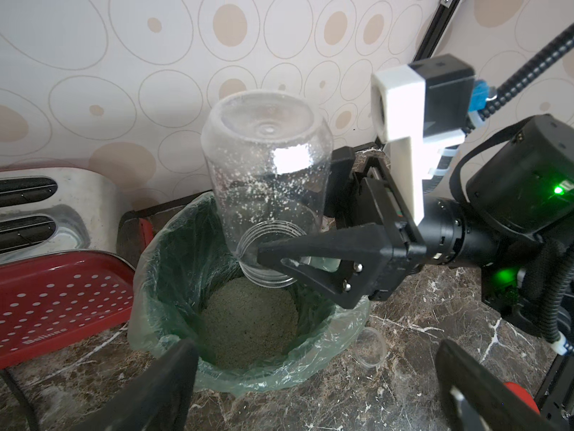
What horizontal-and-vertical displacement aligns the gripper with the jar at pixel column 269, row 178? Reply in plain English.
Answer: 0.9 inches to the left and 2.0 inches up in the gripper frame.
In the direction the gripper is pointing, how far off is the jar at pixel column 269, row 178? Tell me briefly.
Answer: Still 2.0 inches.
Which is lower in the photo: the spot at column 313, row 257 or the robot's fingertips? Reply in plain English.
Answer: The robot's fingertips are lower in the photo.
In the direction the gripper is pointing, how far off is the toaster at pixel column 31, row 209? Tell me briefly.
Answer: 7.8 inches more.
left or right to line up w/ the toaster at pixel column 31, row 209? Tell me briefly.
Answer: Easy: left.
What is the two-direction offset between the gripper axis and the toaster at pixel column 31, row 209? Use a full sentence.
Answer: It's 13.5 inches to the left and 1.4 inches down in the gripper's frame.
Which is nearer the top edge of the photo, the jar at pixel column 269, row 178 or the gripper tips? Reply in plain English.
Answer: The jar at pixel column 269, row 178 is nearer the top of the photo than the gripper tips.
